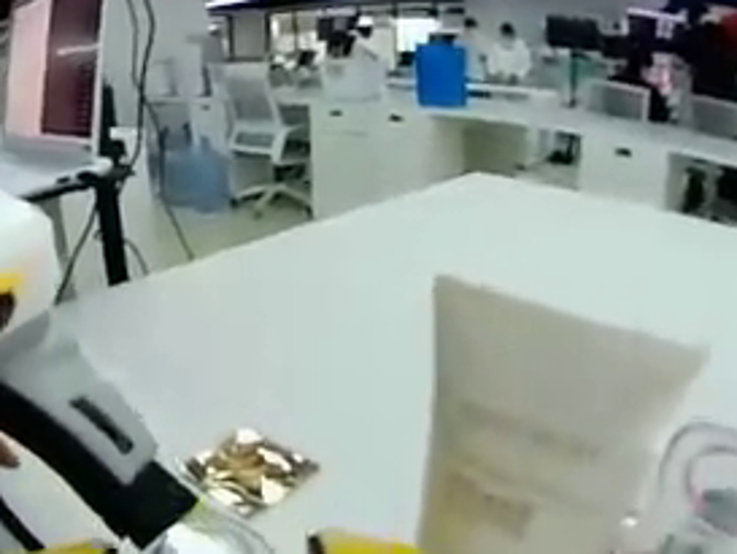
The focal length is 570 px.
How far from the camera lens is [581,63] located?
4.18 meters

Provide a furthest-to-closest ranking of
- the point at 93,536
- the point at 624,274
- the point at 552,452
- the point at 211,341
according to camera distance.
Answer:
the point at 624,274 → the point at 211,341 → the point at 93,536 → the point at 552,452

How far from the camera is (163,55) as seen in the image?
3803mm

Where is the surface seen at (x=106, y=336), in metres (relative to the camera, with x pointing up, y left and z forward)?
(-0.055, 0.238, 0.478)

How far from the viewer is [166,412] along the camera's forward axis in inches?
14.88

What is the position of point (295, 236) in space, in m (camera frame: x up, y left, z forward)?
(0.055, 0.099, 0.770)

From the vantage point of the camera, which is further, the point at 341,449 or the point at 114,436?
the point at 341,449

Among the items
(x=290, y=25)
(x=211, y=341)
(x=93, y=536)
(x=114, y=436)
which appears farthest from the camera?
(x=290, y=25)

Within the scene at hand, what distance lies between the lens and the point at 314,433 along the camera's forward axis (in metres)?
0.37

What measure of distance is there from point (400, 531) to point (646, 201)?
7.174 ft

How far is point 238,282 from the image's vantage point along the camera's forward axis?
0.61 meters

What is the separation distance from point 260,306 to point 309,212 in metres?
2.96

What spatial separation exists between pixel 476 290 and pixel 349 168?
2.94 metres

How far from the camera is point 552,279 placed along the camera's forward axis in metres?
0.64

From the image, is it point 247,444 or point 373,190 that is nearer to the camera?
point 247,444

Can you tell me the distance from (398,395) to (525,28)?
5313 mm

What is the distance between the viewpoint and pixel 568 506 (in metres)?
0.11

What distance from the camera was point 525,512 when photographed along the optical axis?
11.5 cm

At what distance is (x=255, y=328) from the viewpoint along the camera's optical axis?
51.1 cm

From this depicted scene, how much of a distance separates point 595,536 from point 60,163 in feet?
2.20

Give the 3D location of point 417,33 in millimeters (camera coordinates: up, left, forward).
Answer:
(2322, -570, 5156)

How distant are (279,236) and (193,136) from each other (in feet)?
10.24

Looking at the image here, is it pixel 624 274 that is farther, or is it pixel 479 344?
pixel 624 274
